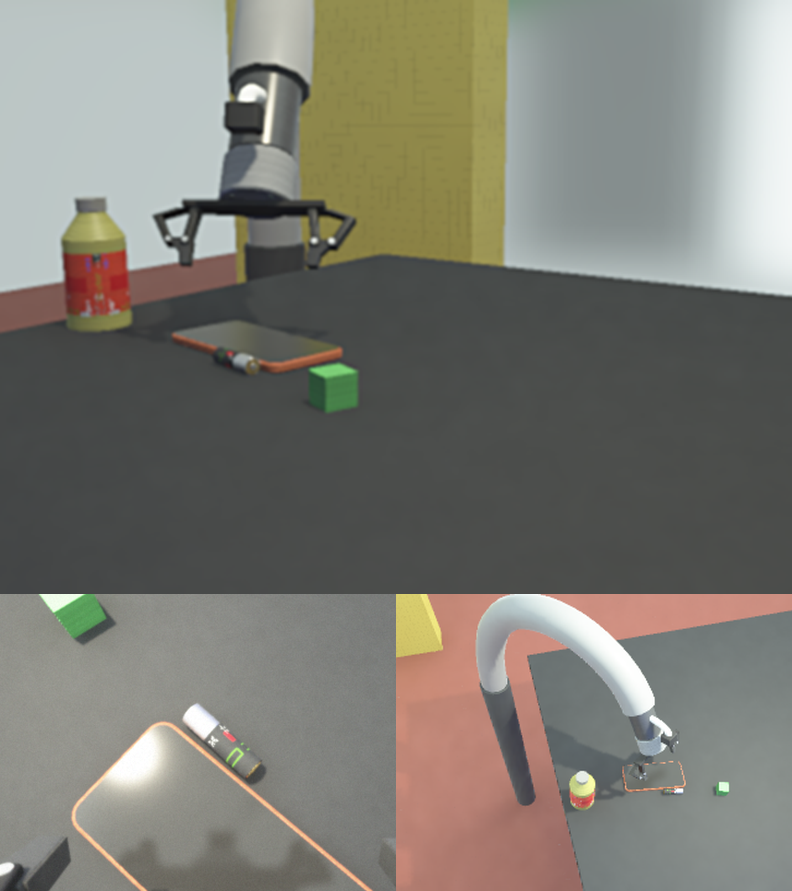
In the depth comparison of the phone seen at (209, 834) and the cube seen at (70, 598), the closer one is the phone.
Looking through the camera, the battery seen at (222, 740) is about 18.2 cm away.
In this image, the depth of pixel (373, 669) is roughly 20.3 cm.
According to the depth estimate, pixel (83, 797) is 18.5 cm from the camera.
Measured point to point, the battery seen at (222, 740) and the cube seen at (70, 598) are 12.1 cm apart.
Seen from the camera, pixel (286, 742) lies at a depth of 19.4 cm.
